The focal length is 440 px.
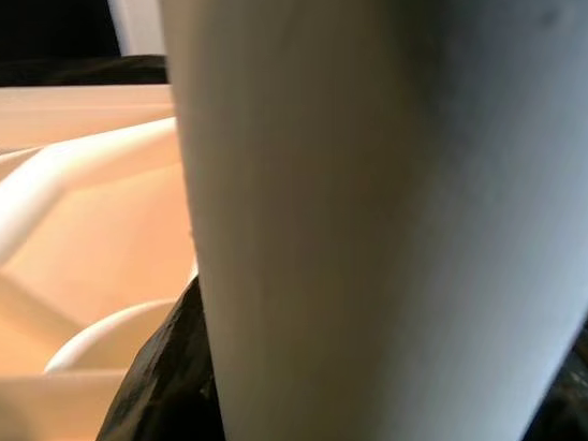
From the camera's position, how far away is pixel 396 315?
0.161 ft

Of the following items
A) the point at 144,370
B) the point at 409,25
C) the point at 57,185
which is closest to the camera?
the point at 409,25

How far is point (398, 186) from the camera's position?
1.69 inches

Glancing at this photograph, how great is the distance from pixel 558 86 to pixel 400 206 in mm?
18

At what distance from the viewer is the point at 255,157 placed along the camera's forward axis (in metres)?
0.047

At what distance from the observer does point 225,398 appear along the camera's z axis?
6.1 centimetres

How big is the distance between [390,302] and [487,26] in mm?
29

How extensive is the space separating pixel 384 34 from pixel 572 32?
1.7 cm

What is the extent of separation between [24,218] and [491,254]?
0.239m

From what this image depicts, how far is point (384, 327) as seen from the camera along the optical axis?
50mm

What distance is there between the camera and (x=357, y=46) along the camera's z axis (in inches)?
1.53

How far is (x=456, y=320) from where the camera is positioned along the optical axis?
0.049 metres

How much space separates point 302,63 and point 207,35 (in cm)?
1.3

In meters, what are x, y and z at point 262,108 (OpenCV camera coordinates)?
(-0.003, -0.011, 0.045)

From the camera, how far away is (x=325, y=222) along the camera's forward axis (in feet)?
0.151

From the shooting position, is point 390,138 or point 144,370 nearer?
point 390,138

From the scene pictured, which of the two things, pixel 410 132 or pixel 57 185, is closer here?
pixel 410 132

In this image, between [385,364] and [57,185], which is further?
[57,185]

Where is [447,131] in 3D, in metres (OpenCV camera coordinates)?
(0.015, -0.008, 0.040)

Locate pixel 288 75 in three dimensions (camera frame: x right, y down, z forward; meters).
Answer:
(-0.001, -0.014, 0.042)

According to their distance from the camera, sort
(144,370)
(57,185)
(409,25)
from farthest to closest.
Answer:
(57,185) > (144,370) > (409,25)

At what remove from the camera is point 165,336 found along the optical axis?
0.065 m

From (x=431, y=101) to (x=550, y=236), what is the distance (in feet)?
0.072
